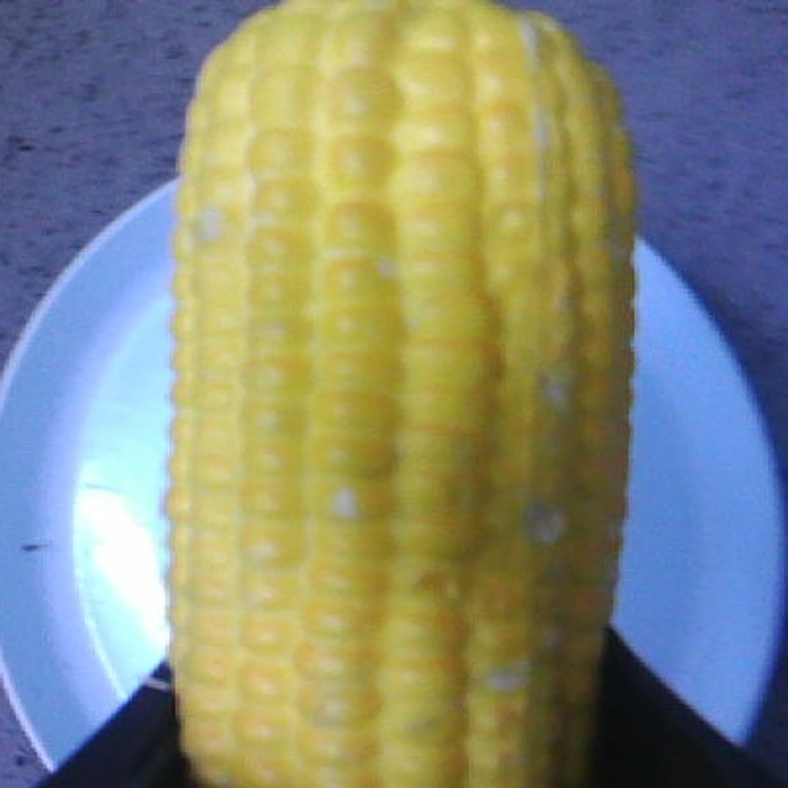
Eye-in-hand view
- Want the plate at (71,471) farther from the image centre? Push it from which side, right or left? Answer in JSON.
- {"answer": "right"}
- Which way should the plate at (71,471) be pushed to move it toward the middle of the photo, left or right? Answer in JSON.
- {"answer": "right"}
